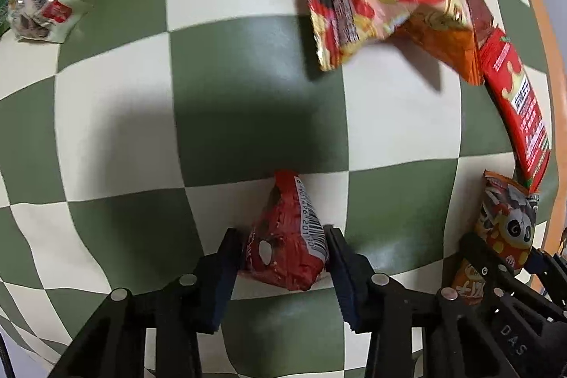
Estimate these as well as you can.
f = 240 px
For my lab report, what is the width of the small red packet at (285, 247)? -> Approximately 3.0 cm
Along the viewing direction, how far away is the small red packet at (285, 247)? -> Approximately 8.6 cm
